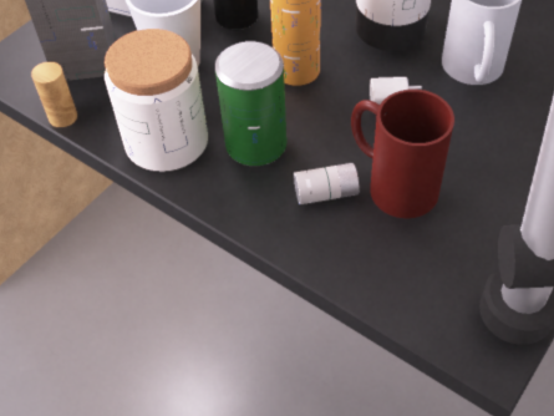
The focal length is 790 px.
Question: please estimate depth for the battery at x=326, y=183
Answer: 78.8 centimeters.

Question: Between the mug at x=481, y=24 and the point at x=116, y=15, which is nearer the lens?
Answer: The mug at x=481, y=24.

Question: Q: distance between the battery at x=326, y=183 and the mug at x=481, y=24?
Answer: 24.6 centimeters.

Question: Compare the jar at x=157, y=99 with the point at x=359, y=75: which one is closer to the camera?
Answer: The jar at x=157, y=99.

